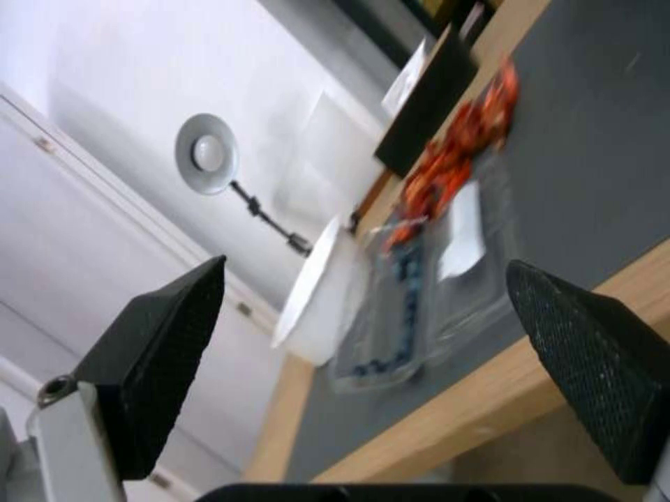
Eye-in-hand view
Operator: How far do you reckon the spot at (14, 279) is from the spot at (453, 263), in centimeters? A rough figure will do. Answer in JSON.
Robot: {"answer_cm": 148}
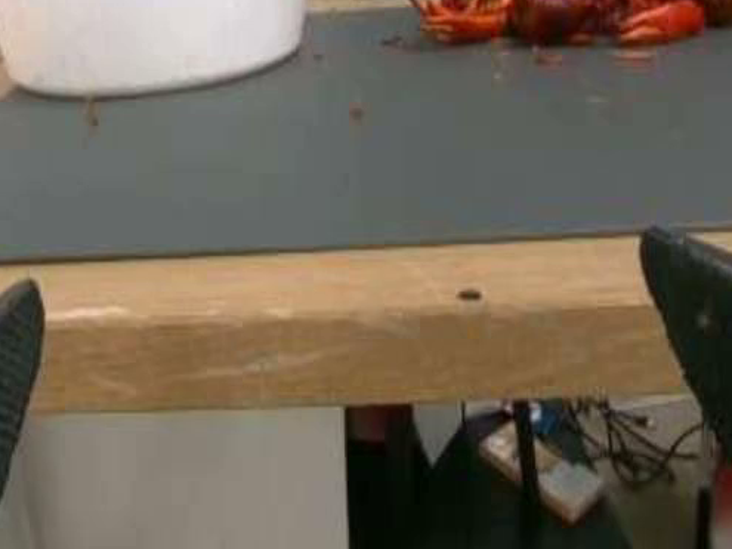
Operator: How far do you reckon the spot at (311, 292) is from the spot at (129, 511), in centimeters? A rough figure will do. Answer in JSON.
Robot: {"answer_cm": 93}
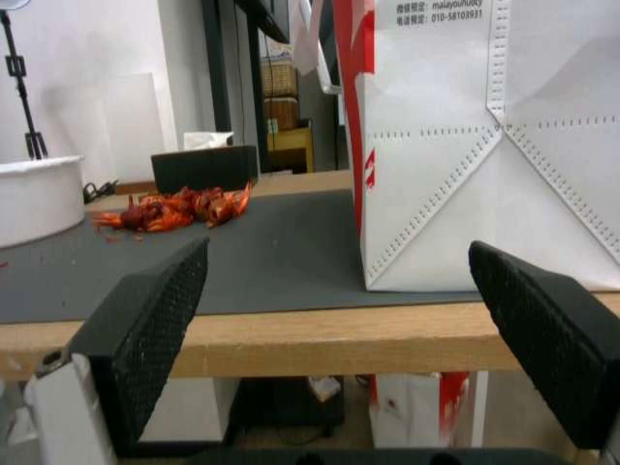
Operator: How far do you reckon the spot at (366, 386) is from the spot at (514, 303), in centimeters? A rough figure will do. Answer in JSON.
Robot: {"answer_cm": 134}
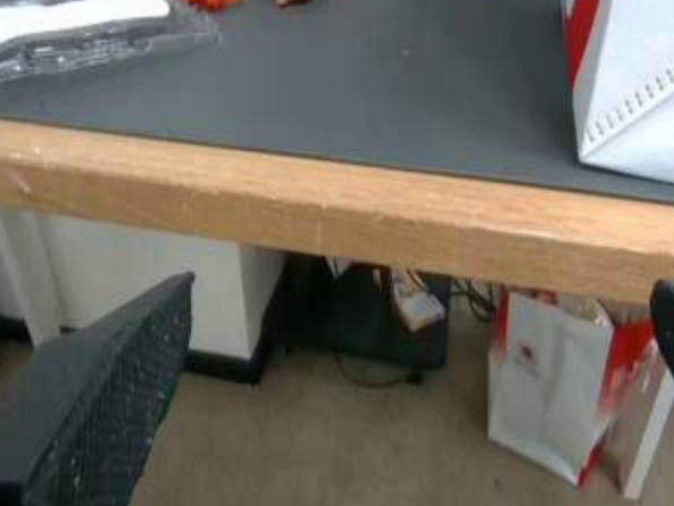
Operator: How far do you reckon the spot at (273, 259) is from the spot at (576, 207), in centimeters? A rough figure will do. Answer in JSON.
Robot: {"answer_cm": 113}
